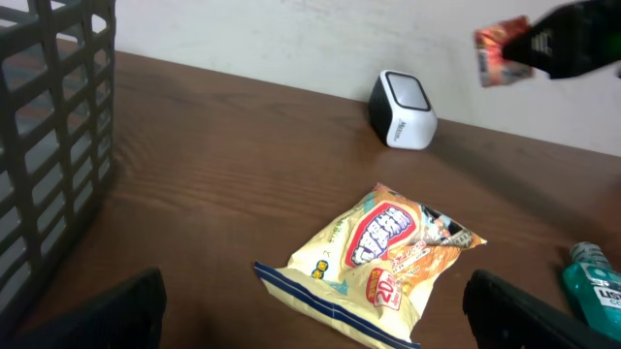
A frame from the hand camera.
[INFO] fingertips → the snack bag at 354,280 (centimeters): 17.1
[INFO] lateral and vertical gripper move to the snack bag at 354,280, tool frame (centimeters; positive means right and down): 3.4, 11.6
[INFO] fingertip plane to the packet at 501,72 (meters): 0.322
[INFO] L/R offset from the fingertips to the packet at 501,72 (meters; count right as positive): 0.227
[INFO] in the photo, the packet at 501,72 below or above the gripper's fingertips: above
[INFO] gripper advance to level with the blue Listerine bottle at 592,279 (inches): 7.2
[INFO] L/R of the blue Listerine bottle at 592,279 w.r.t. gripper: right
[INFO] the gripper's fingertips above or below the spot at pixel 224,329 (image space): above
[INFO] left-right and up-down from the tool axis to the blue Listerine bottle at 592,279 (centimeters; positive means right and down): 30.1, 17.6
